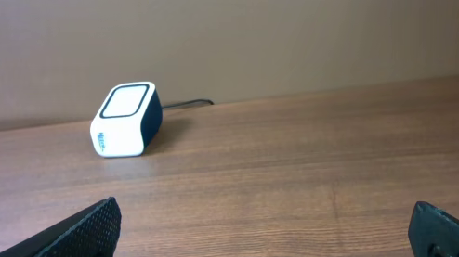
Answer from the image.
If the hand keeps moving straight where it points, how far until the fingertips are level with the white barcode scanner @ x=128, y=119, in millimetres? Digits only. 355
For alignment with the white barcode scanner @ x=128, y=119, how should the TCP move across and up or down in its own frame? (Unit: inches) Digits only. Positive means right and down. (-9, 6)
